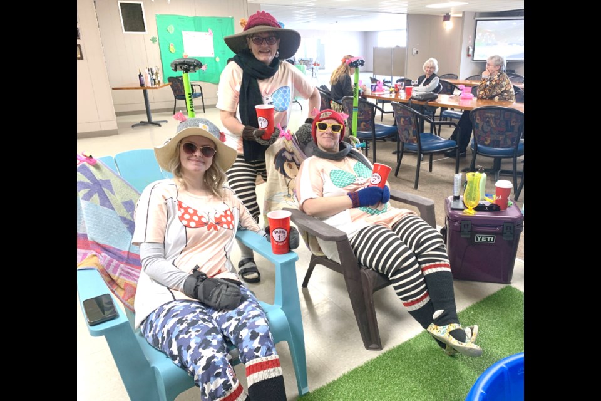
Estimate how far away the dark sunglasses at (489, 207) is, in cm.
225.8
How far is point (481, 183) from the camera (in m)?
2.294
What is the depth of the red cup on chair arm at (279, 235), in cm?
153.5
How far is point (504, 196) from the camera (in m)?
2.250
